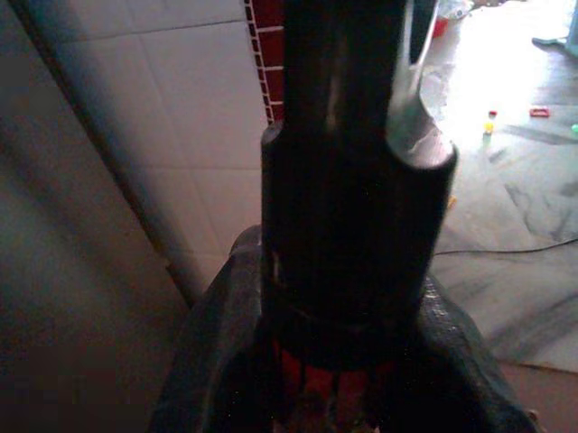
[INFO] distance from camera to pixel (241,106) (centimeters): 55.7
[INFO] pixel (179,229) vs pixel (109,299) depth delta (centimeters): 18.1
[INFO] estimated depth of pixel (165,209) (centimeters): 77.9
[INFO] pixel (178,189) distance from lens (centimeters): 72.6
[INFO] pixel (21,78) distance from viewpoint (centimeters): 48.1
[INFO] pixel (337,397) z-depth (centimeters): 6.3
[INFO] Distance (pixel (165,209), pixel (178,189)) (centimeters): 7.8
